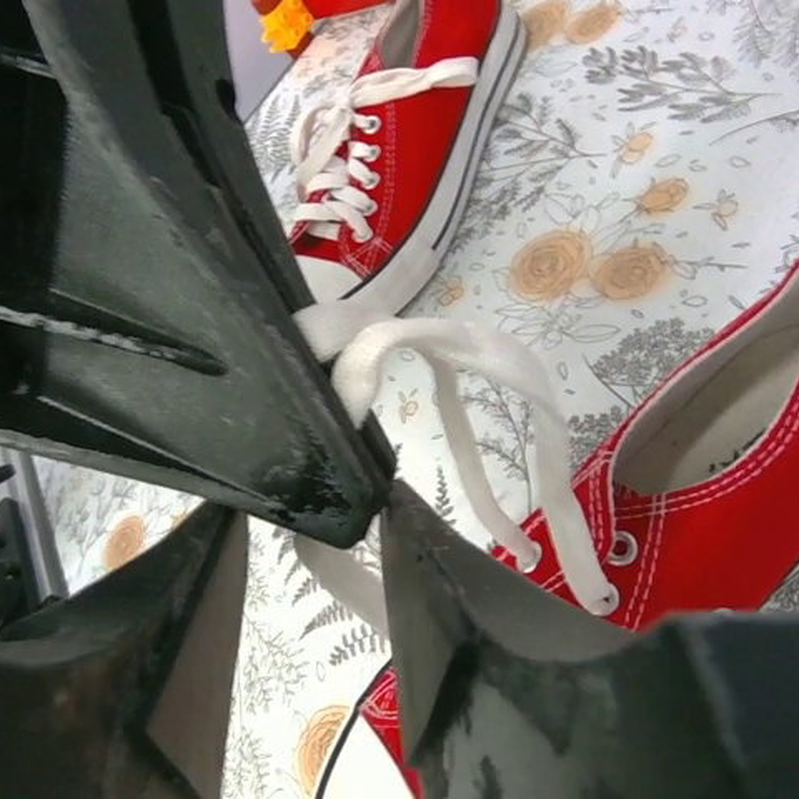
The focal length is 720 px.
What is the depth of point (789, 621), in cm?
3.4
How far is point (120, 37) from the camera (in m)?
0.110
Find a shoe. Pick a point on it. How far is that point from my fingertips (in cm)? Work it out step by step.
Where the fingertips would meet: at (312, 496), depth ≈ 14.9 cm
Shoe: at (385, 148), depth ≈ 38.4 cm
Ahead = object depth - fingertip depth = 38.4 - 14.9 = 23.5 cm
Right of the fingertips ≈ 3.8 cm
Down from the fingertips ≈ -15.7 cm
Total distance = √(ahead² + right² + down²) = √(23.5² + 3.8² + (-15.7)²) = 28.5 cm
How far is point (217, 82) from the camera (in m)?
0.133
